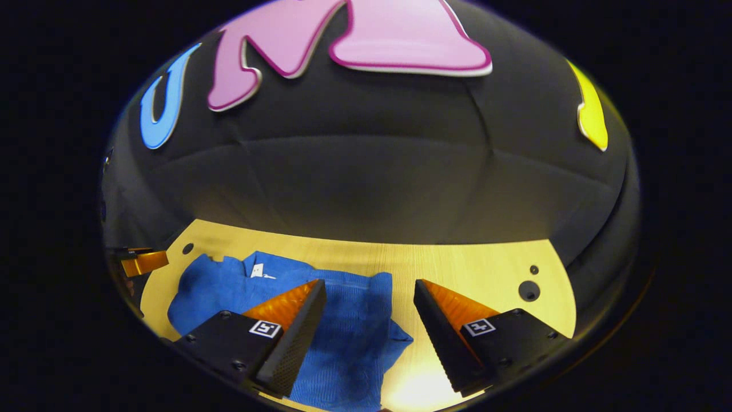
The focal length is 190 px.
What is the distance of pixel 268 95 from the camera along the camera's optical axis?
0.16m

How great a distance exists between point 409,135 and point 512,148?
0.14 meters

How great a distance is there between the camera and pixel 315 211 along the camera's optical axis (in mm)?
307

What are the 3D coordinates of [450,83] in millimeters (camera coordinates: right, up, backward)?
(85, 147, -129)

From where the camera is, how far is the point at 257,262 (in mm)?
305

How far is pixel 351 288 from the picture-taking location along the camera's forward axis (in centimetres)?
25.5

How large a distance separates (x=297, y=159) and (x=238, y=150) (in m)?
0.11

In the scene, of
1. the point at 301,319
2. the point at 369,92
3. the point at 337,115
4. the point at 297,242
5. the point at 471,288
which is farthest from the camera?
the point at 297,242

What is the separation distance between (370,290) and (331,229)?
0.486 feet

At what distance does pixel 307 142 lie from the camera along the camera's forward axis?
208 millimetres

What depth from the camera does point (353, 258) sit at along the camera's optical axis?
32.5 cm

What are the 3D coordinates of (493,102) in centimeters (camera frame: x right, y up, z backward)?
(14.0, 13.7, -13.2)

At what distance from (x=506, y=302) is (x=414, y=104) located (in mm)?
352

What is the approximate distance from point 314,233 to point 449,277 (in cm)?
27.4

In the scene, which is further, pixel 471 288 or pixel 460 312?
pixel 471 288

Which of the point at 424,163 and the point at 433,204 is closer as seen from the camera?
the point at 424,163

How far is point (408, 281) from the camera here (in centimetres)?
27.2

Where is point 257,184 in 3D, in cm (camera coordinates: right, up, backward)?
(-19.0, 5.1, -27.5)

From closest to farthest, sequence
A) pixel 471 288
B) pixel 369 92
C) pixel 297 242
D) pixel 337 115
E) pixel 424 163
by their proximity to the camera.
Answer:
pixel 369 92 < pixel 337 115 < pixel 424 163 < pixel 471 288 < pixel 297 242

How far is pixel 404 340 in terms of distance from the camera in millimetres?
178

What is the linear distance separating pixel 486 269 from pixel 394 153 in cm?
28.0

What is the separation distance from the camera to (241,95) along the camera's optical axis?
15.0cm

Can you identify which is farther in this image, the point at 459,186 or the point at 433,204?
the point at 433,204
